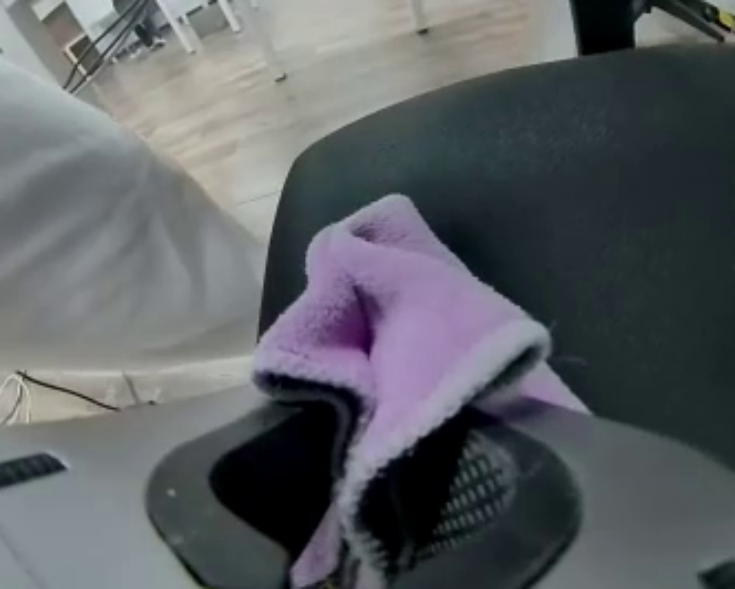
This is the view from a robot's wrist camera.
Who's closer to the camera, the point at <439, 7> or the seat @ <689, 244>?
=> the seat @ <689, 244>
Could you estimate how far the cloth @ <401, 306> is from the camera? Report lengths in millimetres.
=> about 102 millimetres
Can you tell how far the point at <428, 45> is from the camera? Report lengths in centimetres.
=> about 110.7 centimetres
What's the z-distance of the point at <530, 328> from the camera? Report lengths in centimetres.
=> about 8.2 centimetres
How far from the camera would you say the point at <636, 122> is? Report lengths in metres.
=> about 0.127 metres
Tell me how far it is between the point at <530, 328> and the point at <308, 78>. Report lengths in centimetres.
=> about 153.3 centimetres
